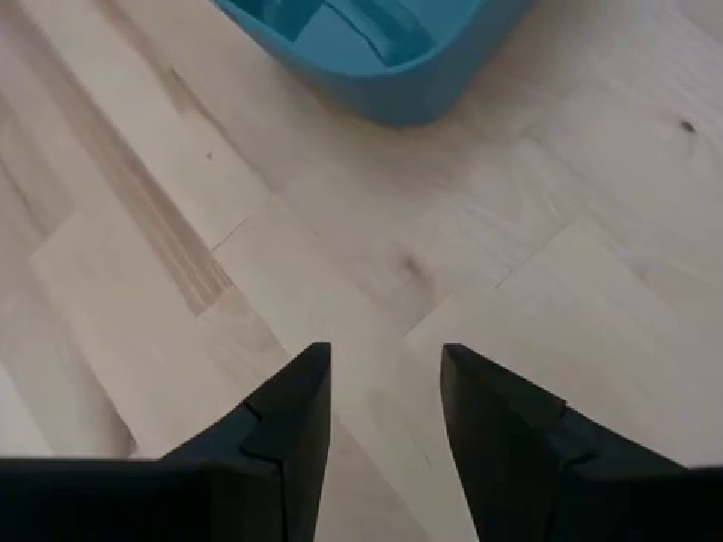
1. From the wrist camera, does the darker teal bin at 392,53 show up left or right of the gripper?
Right!
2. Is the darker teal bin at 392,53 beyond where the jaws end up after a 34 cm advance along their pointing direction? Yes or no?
no
